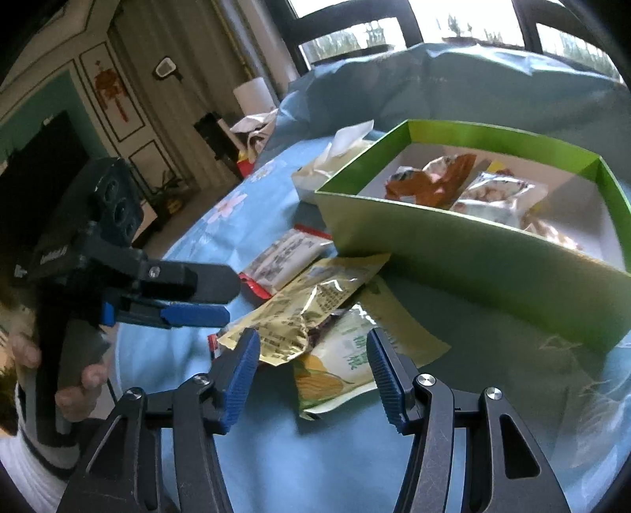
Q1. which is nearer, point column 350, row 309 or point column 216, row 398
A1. Point column 216, row 398

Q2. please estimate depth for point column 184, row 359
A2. 19.7 centimeters

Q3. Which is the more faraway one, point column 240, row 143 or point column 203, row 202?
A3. Point column 203, row 202

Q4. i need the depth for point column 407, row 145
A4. 27.5 centimeters

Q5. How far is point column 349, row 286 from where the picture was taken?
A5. 15.9 centimeters

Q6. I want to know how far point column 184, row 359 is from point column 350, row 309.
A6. 16.3 centimeters

